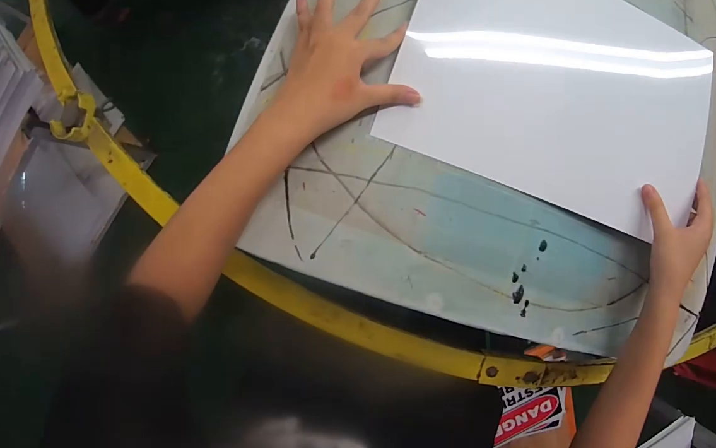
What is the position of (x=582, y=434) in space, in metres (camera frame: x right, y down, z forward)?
(0.237, 0.232, 0.320)

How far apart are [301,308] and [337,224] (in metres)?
0.185

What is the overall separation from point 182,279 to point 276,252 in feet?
0.320

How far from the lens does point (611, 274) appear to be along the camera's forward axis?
34.7 centimetres

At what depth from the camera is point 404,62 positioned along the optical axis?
13.16 inches

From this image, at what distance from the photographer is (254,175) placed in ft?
0.939

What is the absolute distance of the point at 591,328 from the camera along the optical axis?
0.348 m

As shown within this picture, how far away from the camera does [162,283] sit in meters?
0.274

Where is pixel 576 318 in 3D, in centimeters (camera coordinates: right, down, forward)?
(22.5, 10.2, 34.9)

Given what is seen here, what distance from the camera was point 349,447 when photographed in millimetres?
245

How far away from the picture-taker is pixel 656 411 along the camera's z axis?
0.535 meters

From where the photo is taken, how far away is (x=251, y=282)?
485mm

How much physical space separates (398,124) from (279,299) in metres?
0.274

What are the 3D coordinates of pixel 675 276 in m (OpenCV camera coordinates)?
(0.301, 0.057, 0.275)

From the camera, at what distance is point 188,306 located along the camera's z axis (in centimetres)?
28.8
